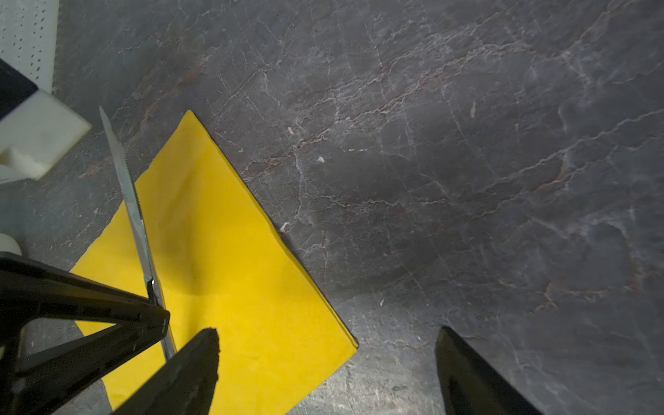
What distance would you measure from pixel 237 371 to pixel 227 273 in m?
0.06

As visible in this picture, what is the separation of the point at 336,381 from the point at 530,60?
0.611 ft

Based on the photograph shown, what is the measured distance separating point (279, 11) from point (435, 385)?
236 mm

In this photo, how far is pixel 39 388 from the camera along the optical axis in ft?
0.38

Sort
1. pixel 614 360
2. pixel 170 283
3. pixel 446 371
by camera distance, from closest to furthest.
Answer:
1. pixel 446 371
2. pixel 614 360
3. pixel 170 283

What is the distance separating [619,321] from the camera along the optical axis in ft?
0.36

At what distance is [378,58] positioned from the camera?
0.15m

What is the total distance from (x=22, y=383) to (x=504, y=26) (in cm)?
27.6

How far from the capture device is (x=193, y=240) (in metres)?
0.19

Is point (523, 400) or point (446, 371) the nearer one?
point (523, 400)

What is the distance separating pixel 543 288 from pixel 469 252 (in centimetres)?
3.2

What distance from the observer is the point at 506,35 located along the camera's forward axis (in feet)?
0.43

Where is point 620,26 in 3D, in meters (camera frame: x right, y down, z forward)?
(0.129, -0.076, 0.116)

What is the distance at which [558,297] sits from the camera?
118 mm

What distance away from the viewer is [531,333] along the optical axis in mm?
121

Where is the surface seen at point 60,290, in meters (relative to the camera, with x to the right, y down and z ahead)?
(-0.122, 0.035, 0.115)

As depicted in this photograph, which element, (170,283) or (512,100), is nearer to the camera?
(512,100)

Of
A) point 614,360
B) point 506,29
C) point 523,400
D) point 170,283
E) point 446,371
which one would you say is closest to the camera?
point 523,400

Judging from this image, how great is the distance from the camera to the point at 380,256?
0.15m

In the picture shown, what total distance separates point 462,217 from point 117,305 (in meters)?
0.18

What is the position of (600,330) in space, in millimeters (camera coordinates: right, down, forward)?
(112, 48, 113)

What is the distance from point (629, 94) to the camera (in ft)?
0.37

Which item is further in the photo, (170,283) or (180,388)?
(170,283)
